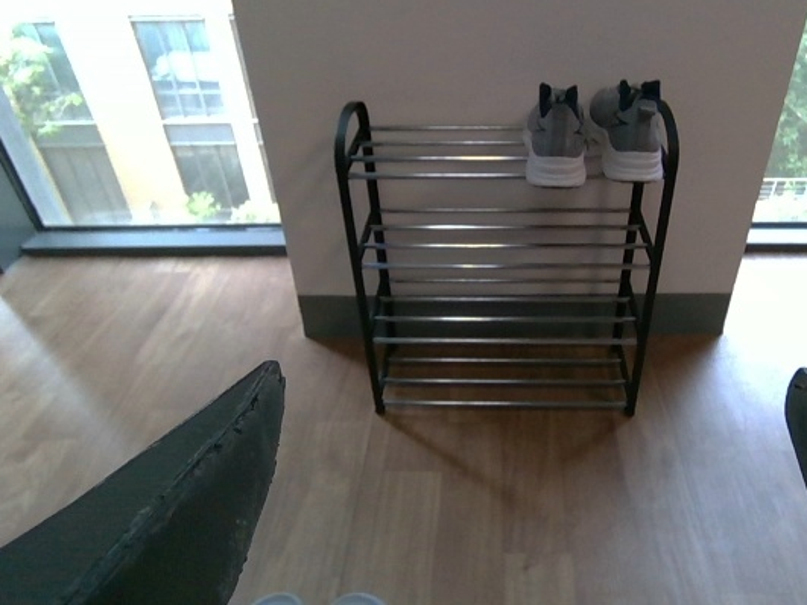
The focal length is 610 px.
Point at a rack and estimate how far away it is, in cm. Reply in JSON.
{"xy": [497, 297], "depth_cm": 114.7}
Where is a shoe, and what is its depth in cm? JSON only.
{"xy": [623, 125], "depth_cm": 83.2}
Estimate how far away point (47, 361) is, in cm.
121.6
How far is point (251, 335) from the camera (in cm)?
127.2
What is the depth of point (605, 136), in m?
0.947
